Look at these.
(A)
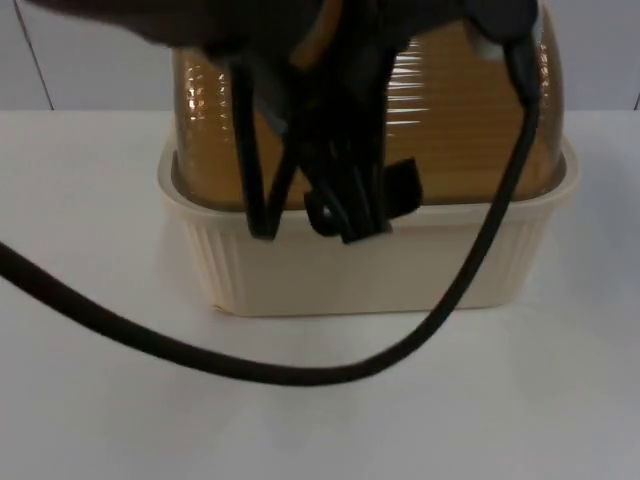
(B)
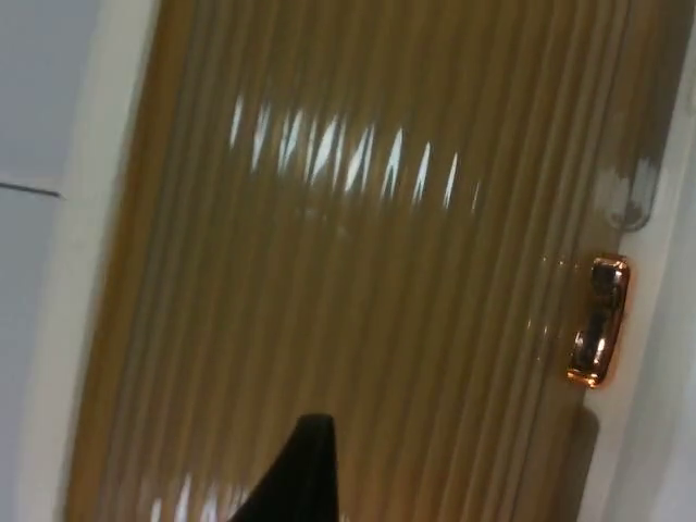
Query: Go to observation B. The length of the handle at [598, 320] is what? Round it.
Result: 2 inches
